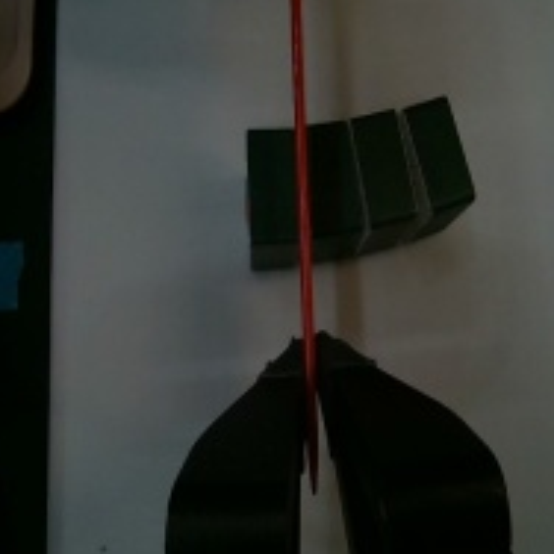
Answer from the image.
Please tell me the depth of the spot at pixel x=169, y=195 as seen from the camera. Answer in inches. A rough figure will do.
8

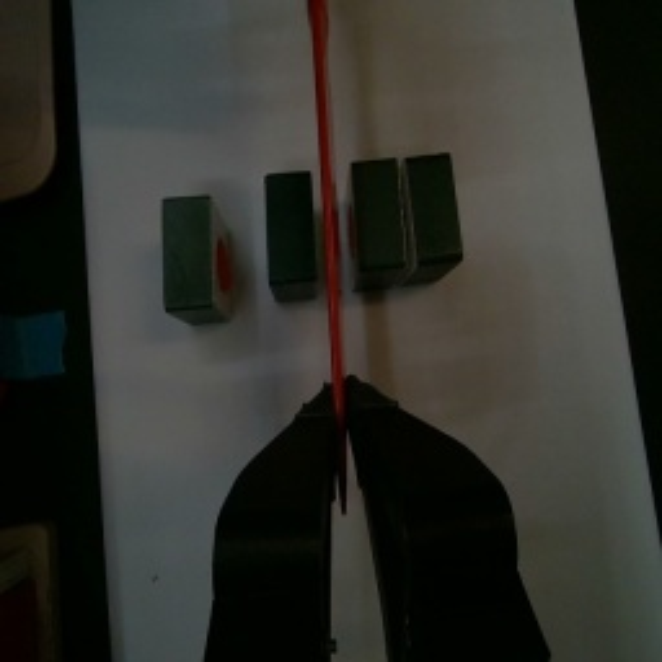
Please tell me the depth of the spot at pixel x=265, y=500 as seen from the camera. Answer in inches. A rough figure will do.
3

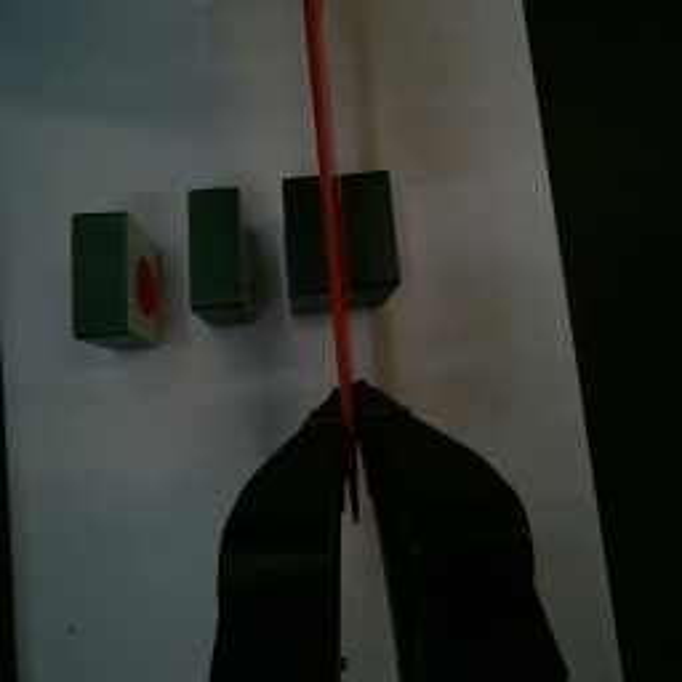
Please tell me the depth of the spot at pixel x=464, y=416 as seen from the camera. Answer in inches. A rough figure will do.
7

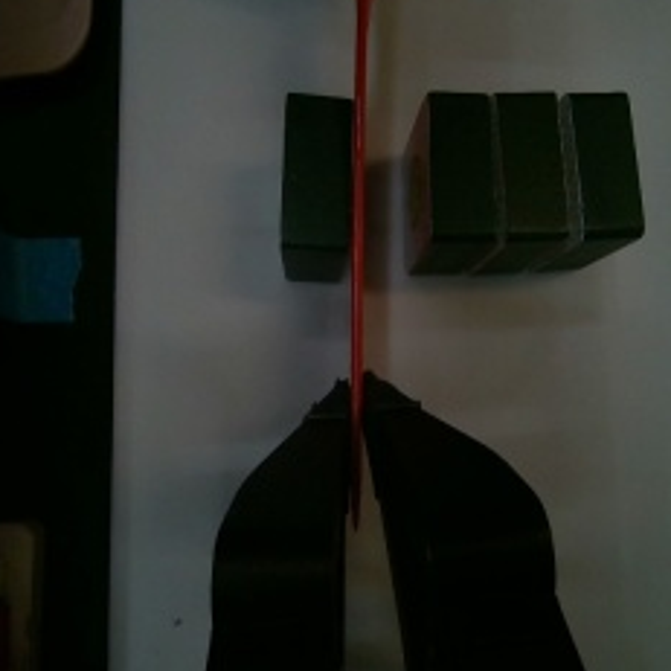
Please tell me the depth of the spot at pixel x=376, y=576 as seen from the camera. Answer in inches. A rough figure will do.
6

